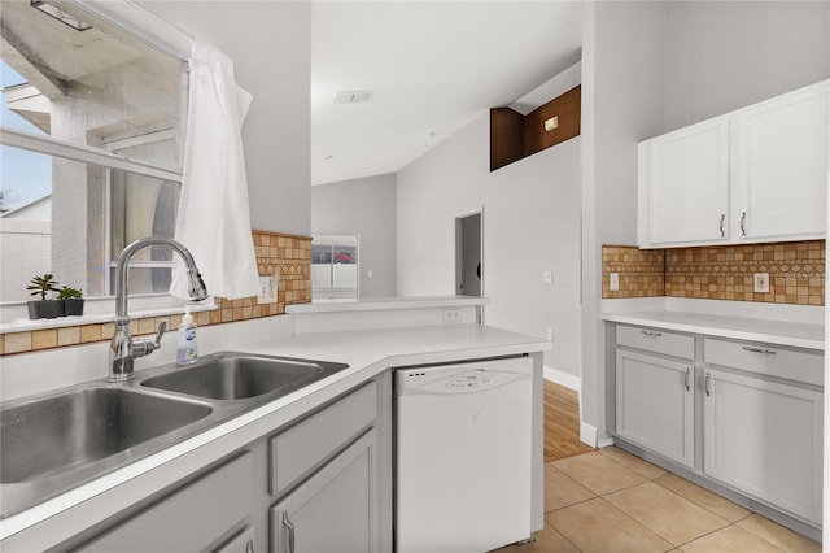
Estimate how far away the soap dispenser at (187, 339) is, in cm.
131.4
